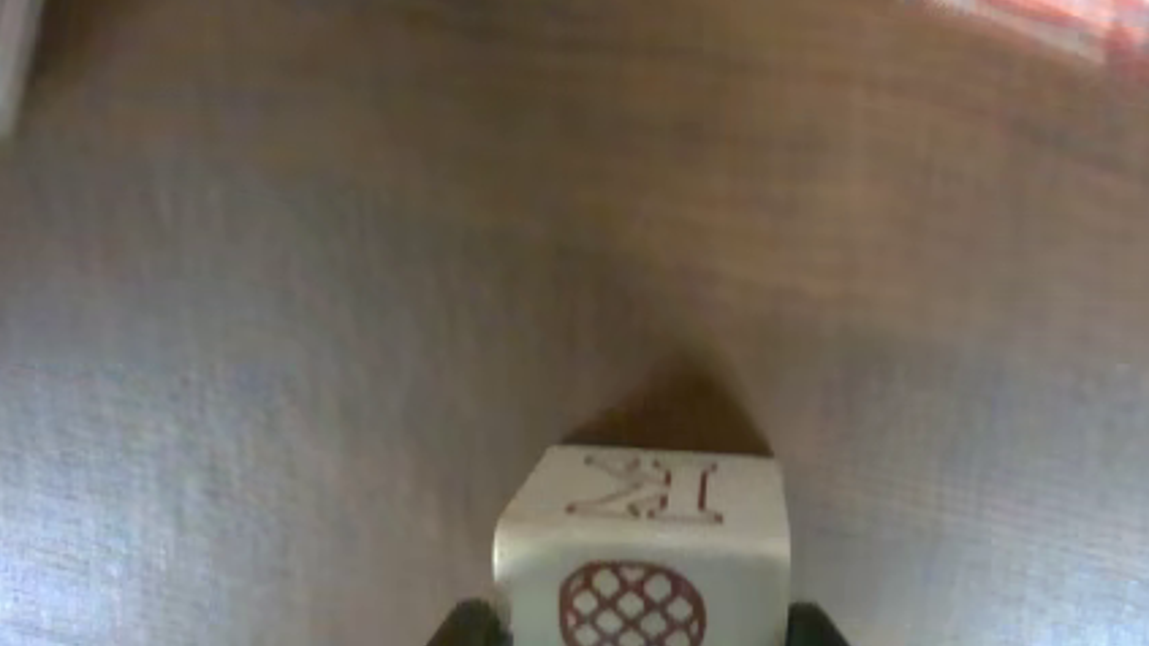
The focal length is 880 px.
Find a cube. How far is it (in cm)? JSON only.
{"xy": [639, 544], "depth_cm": 8.7}
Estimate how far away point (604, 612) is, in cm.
8.7
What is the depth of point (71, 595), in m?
0.131
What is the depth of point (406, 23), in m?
0.109
